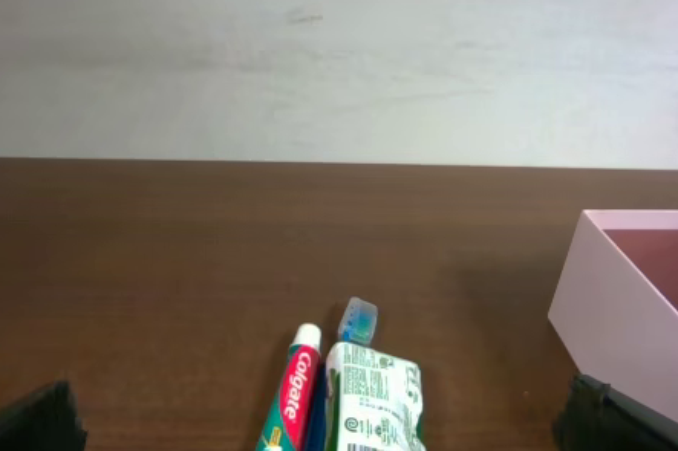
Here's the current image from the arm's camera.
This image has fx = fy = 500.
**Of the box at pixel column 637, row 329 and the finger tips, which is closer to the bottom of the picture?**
The finger tips are closer to the bottom edge than the box at pixel column 637, row 329.

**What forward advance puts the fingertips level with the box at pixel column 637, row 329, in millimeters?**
149 millimeters along the approach axis.

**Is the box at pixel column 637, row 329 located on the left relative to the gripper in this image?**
No

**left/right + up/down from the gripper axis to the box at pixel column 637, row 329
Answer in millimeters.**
Move the gripper 172 millimeters to the right and 97 millimeters down.

